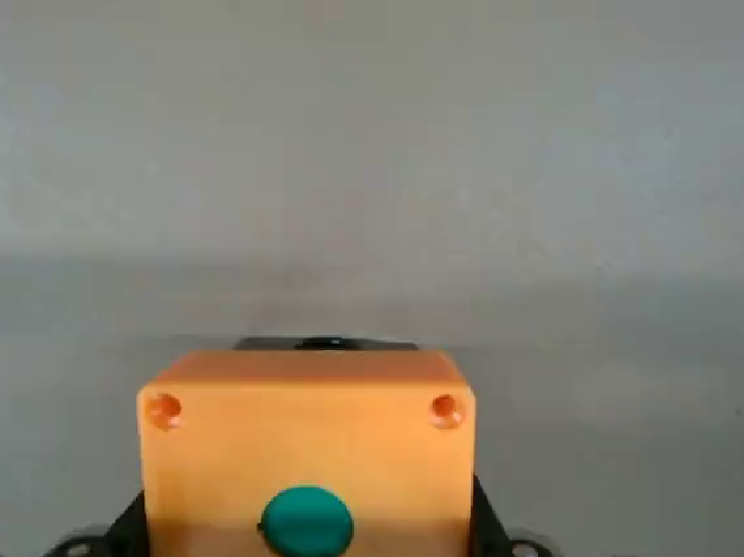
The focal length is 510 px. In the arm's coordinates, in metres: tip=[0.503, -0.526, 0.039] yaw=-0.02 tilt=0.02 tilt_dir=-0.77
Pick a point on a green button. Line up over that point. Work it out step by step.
Green button: pixel (307, 526)
Spot straight below the gripper: (320, 484)
Error right in the picture ~ 0.000 m
Error up in the picture ~ 0.008 m, after correcting for the viewing angle (in raw pixels, the point is below the landing spot)
Picture right, in the arm's axes = (cos(yaw), sin(yaw)) = (cos(-0.02), sin(-0.02)) = (1.000, -0.020)
Picture up, in the arm's axes = (-sin(yaw), cos(yaw)) = (0.020, 1.000)
Move = error right * picture right + error up * picture up = 0.000 * (1.000, -0.020) + 0.008 * (0.020, 1.000) = (0.000, 0.008) m
Target = tip + move = (0.503, -0.526) + (0.000, 0.008) = (0.503, -0.518) m
Length of the move = sqrt(0.000**2 + 0.008**2) = 0.008 m
Lined up before moving (within 0.02 m)? 0.008 < 0.02, so yes
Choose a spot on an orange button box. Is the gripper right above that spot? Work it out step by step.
Orange button box: pixel (307, 457)
Spot straight below the gripper: (320, 484)
Error right in the picture ~ 0.000 m
Error up in the picture ~ 0.025 m
Picture right, in the arm's axes = (cos(yaw), sin(yaw)) = (cos(-0.02), sin(-0.02)) = (1.000, -0.020)
Picture up, in the arm's axes = (-sin(yaw), cos(yaw)) = (0.020, 1.000)
Move = error right * picture right + error up * picture up = 0.000 * (1.000, -0.020) + 0.025 * (0.020, 1.000) = (0.001, 0.025) m
Target = tip + move = (0.503, -0.526) + (0.001, 0.025) = (0.504, -0.501) m
Length of the move = sqrt(0.001**2 + 0.025**2) = 0.025 m
Lined up (within 0.02 m)? 0.025 >= 0.02, so no
